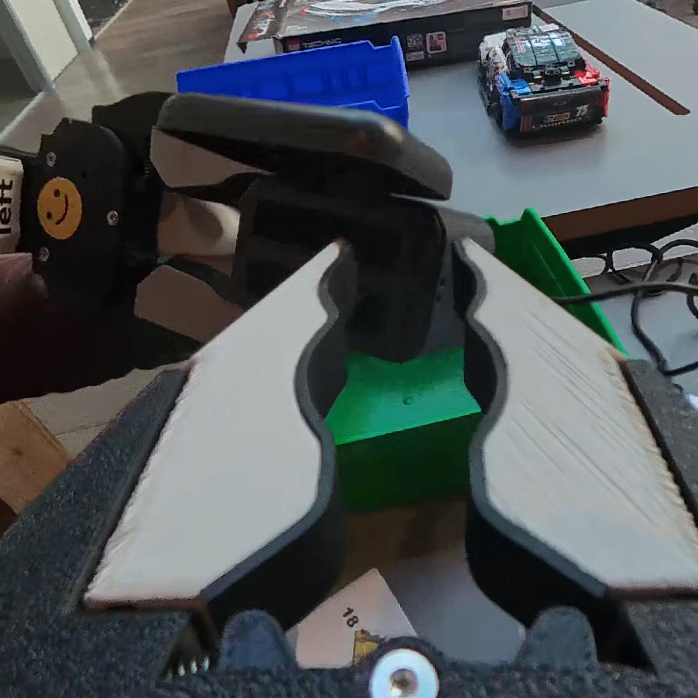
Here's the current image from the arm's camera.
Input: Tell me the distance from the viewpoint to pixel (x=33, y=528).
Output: 0.076 metres
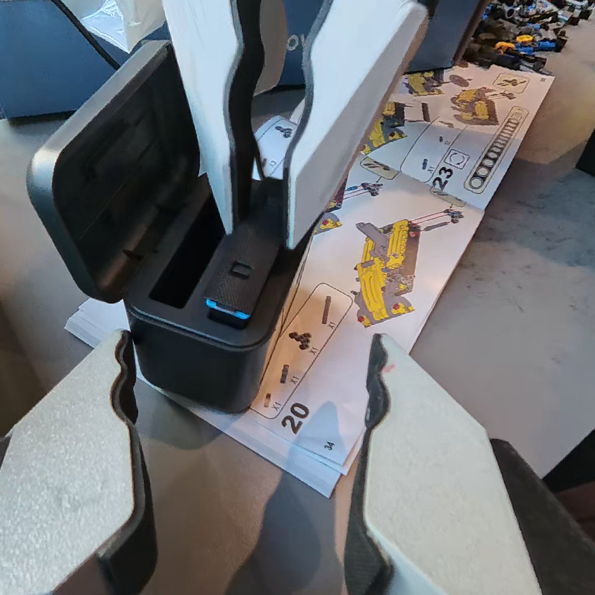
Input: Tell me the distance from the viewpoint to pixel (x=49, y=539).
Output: 0.060 metres
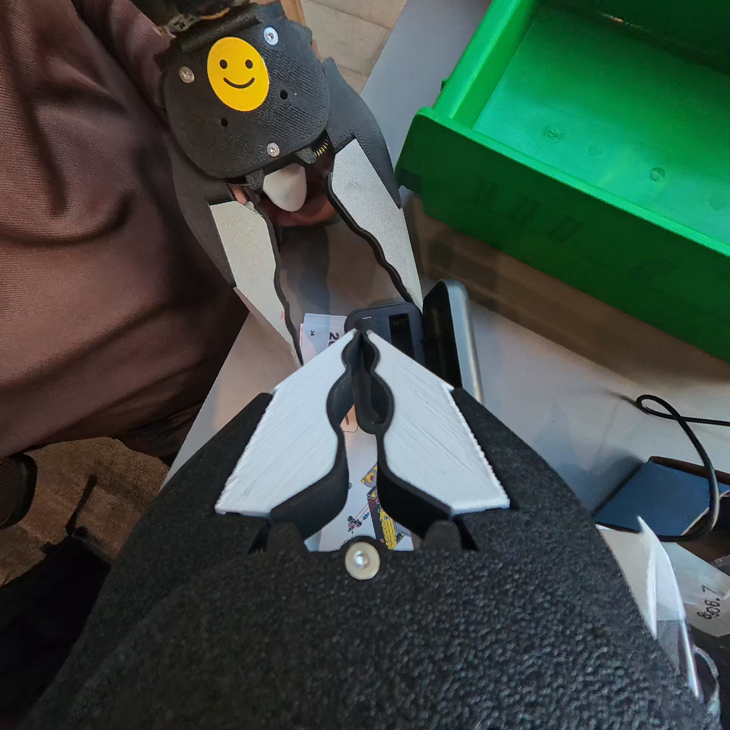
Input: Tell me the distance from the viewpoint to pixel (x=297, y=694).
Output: 0.038 metres
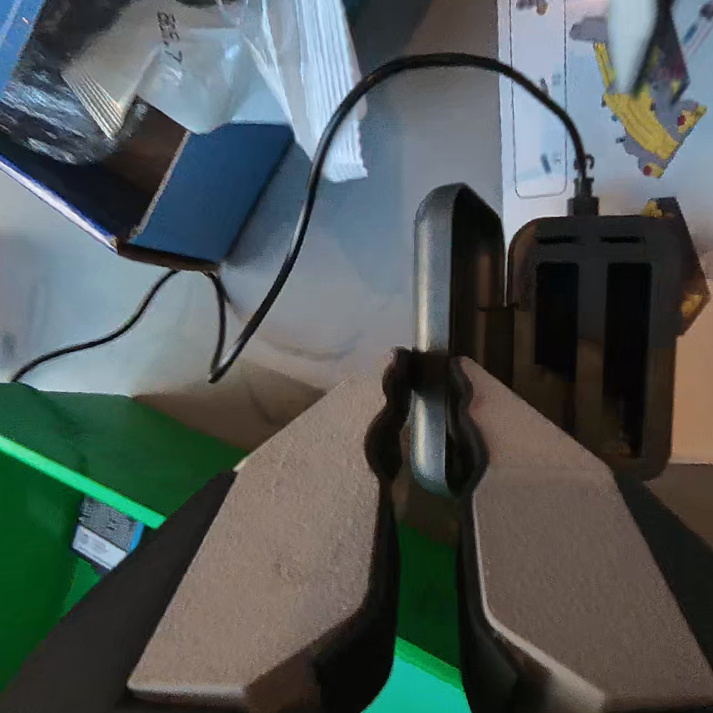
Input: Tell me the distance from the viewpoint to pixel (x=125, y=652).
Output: 0.069 metres
